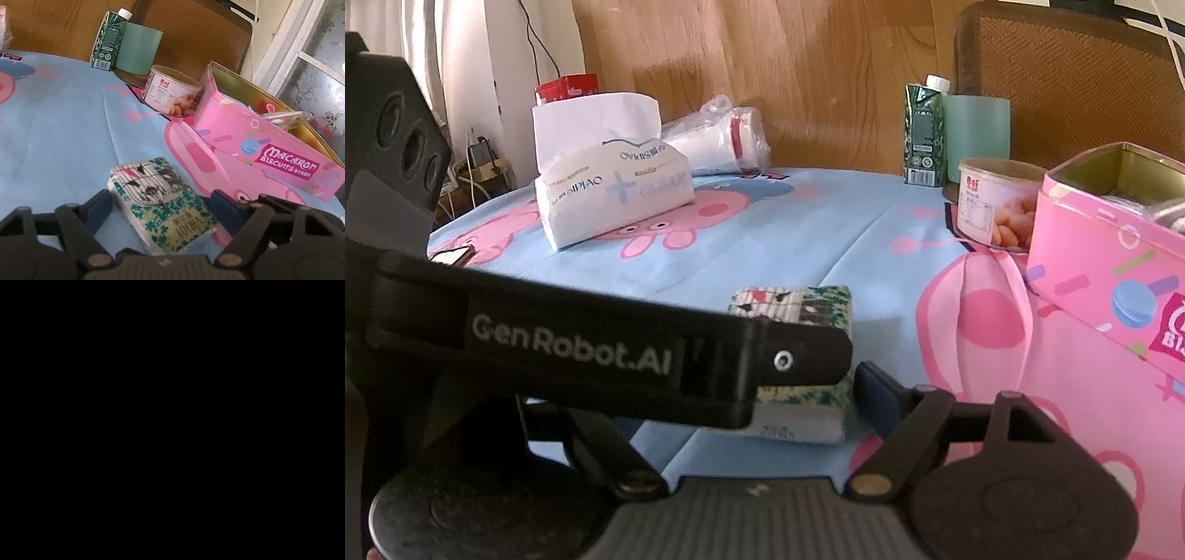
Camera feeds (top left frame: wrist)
| foreground pick, the pocket tissue pack located at x=159, y=206 vs the desk located at x=40, y=132 | pocket tissue pack |
| the pale green cup located at x=140, y=48 camera distance (inches) | 16.0 |
| range the pink macaron biscuit tin located at x=272, y=152 to the desk located at x=40, y=132 (inches) | 11.4 |
| the green drink carton located at x=110, y=39 camera distance (inches) | 15.1 |
